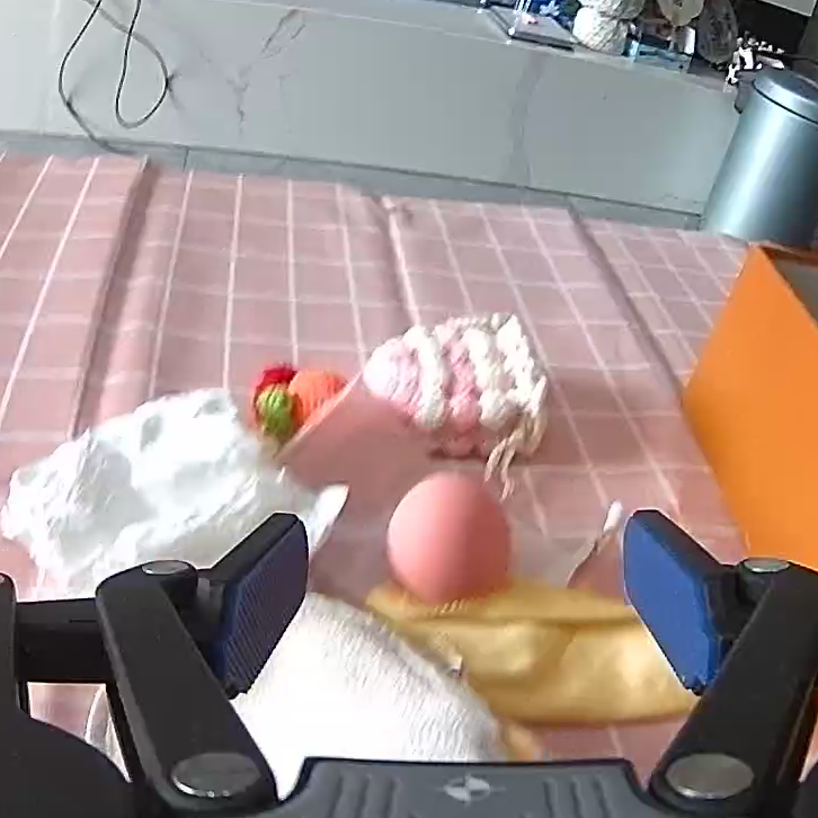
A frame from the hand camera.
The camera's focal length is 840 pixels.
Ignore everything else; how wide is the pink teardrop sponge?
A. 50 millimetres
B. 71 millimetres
A
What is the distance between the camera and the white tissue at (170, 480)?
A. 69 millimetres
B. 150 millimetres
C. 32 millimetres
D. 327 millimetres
D
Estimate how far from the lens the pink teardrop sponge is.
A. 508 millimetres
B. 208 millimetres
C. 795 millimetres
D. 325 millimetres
D
